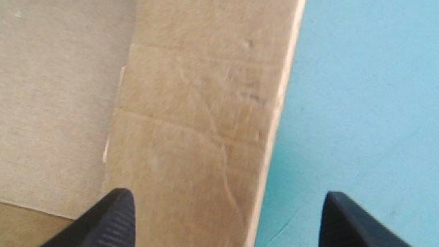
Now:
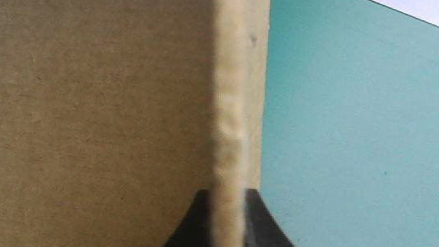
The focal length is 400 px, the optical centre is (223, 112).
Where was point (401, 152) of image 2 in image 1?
out of view
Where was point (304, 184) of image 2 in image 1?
[307, 22]
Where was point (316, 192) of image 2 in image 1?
[324, 33]
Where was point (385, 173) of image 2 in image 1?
[438, 0]
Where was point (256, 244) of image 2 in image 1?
on the gripper
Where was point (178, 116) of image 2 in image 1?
out of view
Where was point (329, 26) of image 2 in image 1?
out of view
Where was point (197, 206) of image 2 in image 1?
on the gripper
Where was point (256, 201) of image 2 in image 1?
on the gripper
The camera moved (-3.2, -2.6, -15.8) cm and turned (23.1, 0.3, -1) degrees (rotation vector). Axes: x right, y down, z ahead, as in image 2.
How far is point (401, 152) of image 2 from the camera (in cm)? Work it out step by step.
Same point in image 1: out of view, so can't triangulate
Depth ≈ 45.8 cm
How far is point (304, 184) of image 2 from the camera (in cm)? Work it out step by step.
Same point in image 1: (307, 22)
Lens distortion: small
With the camera's turn undone = (307, 22) rotated by (-23.1, -0.3, 1) degrees = (304, 187)
Parallax in y = 187 - 184 = 3 px, too small to triangulate
Depth ≈ 44.9 cm
